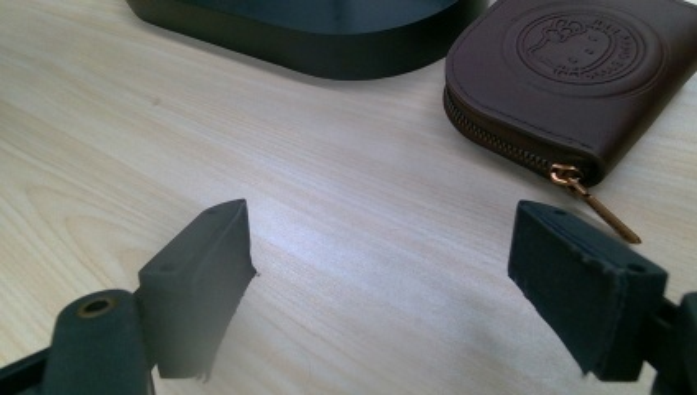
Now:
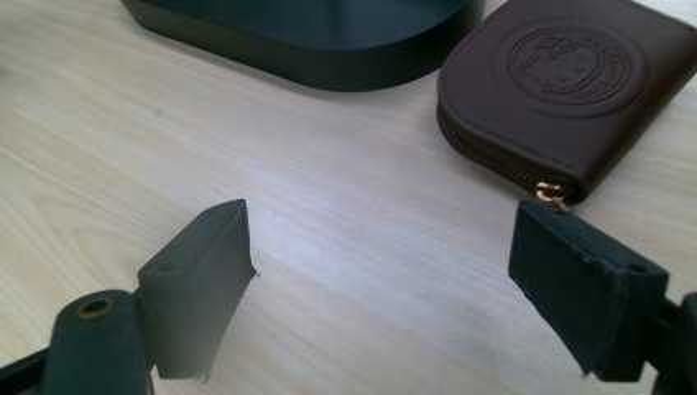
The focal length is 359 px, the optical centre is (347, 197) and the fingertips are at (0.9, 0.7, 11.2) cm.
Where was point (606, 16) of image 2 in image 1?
[616, 0]
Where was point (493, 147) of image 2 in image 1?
[505, 128]
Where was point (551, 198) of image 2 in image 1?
[566, 180]
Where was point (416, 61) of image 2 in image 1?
[421, 49]
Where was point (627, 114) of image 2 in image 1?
[644, 92]
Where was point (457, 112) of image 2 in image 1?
[467, 94]
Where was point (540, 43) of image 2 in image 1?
[549, 27]
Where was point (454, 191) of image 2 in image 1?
[463, 176]
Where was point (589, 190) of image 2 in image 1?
[605, 171]
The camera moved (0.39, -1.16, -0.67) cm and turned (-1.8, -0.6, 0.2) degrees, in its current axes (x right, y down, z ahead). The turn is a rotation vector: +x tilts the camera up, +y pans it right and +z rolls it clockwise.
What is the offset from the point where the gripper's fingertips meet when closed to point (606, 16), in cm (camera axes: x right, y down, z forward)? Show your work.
Match in image 1: (616, 0)
Lens distortion: small
With the camera's turn undone = (616, 0) rotated by (1.8, 0.6, -0.2) degrees = (626, -18)
Parallax in y = -18 - 16 = -34 px
Pixels from centre = -18 - 197 = -215 px
Depth = (focal length × move down - pixels from centre × move ahead) / parallax = (359 × (-1.16) - (-215) × (-0.67)) / (-34) = (-416.44 - 144.05) / (-34) = -560.49 / (-34) = 16.5 cm
Right of the camera = (x - centre x) × depth / focal length = (606 - 347) × 16.5 / 359 = 11.9 cm
Down from the camera = (y - centre y) × depth / focal length = (16 - 197) × 16.5 / 359 = -8.3 cm
From the fingertips = (right, down, depth) - fingertips = (11.9, -8.3, 16.5) - (0.9, 0.7, 11.2) = (11.0, -9.0, 5.3) cm
Would closing now pinch that exact spot? no
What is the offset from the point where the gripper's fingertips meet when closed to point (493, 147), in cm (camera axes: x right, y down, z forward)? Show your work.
Match in image 1: (505, 128)
Lens distortion: small
With the camera's turn undone = (505, 128) rotated by (1.8, 0.6, -0.2) degrees = (510, 115)
Parallax in y = 115 - 147 = -32 px
Pixels from centre = 115 - 197 = -82 px
Depth = (focal length × move down - pixels from centre × move ahead) / parallax = (359 × (-1.16) - (-82) × (-0.67)) / (-32) = (-416.44 - 54.94) / (-32) = -471.38 / (-32) = 14.7 cm
Right of the camera = (x - centre x) × depth / focal length = (493 - 347) × 14.7 / 359 = 6.0 cm
Down from the camera = (y - centre y) × depth / focal length = (147 - 197) × 14.7 / 359 = -2.0 cm
From the fingertips = (right, down, depth) - fingertips = (6.0, -2.0, 14.7) - (0.9, 0.7, 11.2) = (5.1, -2.7, 3.5) cm
Would closing now pinch that exact spot? no
